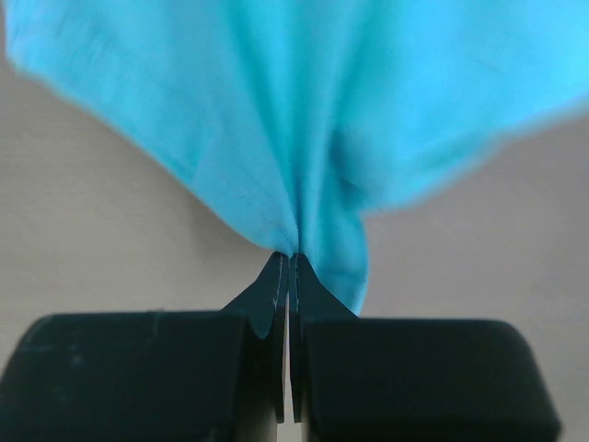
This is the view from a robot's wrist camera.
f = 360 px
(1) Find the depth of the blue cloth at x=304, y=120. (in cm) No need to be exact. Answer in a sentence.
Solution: The z-distance from the camera to the blue cloth at x=304, y=120 is 13 centimeters.
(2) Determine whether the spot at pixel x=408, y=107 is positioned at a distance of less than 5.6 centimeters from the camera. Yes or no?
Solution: no
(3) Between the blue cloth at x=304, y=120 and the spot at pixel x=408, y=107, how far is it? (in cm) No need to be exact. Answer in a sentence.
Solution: Going straight from the spot at pixel x=408, y=107 to the blue cloth at x=304, y=120 covers 4 centimeters.
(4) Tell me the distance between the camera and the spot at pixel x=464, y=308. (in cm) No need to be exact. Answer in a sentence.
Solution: As far as I can tell, the spot at pixel x=464, y=308 is 19 centimeters from the camera.
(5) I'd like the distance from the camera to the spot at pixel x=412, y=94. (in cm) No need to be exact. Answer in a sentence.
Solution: Along the camera's viewing axis, the spot at pixel x=412, y=94 is 13 centimeters out.
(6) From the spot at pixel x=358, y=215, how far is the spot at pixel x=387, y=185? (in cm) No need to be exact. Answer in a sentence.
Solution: A straight line from the spot at pixel x=358, y=215 to the spot at pixel x=387, y=185 would be 2 centimeters long.
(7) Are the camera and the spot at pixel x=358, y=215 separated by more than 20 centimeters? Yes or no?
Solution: no
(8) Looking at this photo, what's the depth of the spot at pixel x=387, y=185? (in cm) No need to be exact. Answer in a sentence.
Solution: In camera coordinates, the spot at pixel x=387, y=185 has a depth of 14 centimeters.
